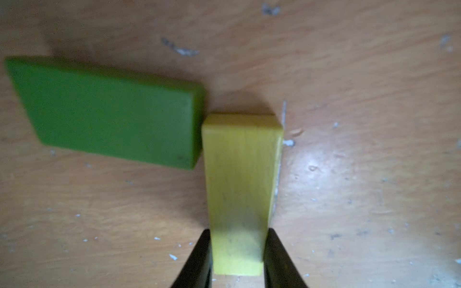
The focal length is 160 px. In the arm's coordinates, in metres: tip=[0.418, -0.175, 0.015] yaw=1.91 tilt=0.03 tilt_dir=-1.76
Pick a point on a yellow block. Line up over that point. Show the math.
Yellow block: pixel (239, 231)
Where the gripper would land: (235, 237)
Error right in the picture ≈ 0.002 m
Error up in the picture ≈ 0.020 m
Picture right, in the arm's axes = (cos(yaw), sin(yaw)) = (cos(1.91), sin(1.91)) = (-0.333, 0.943)
Picture up, in the arm's axes = (-sin(yaw), cos(yaw)) = (-0.943, -0.333)
Move = error right × picture right + error up × picture up = 0.002 × (-0.333, 0.943) + 0.020 × (-0.943, -0.333) = (-0.020, -0.005) m
New position = tip + move = (0.418, -0.175) + (-0.020, -0.005) = (0.398, -0.180) m
Length of the move = √((-0.020)² + (-0.005)²) = 0.021 m
Lined up before the move (within 0.02 m)? 0.021 ≥ 0.02, so no
